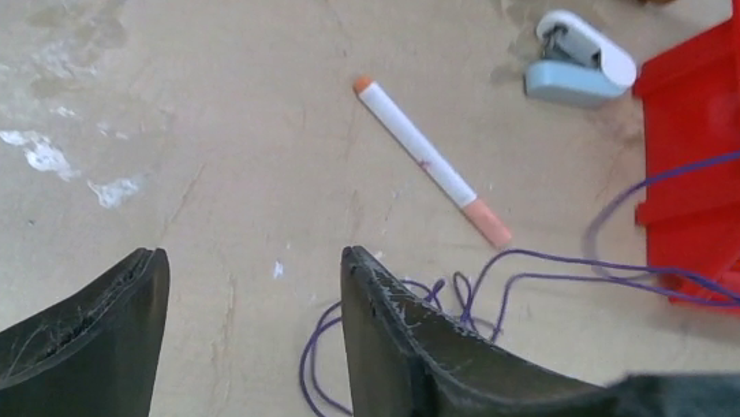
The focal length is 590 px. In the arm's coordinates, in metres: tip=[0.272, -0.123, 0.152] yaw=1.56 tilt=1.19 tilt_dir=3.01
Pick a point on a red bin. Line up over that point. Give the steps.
Red bin: at (718, 84)
Going straight down, the gripper lands at: (180, 311)
Gap right in the picture ≈ 0.297 m
Gap up in the picture ≈ 0.129 m
Picture right, in the arm's axes = (cos(yaw), sin(yaw)) = (cos(1.56), sin(1.56)) = (0.011, 1.000)
Picture up, in the arm's axes = (-sin(yaw), cos(yaw)) = (-1.000, 0.011)
Move = gap right × picture right + gap up × picture up = 0.297 × (0.011, 1.000) + 0.129 × (-1.000, 0.011) = (-0.126, 0.298) m
Goal = tip + move = (0.272, -0.123) + (-0.126, 0.298) = (0.146, 0.175) m
Length of the move = √((-0.126)² + 0.298²) = 0.324 m
Already lined up (within 0.02 m)? 0.324 ≥ 0.02, so no
